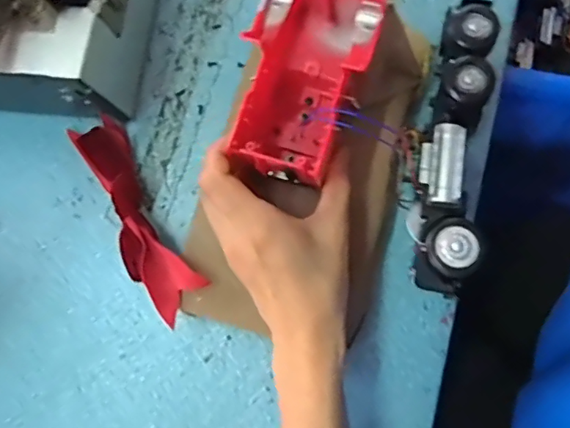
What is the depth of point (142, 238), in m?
0.337
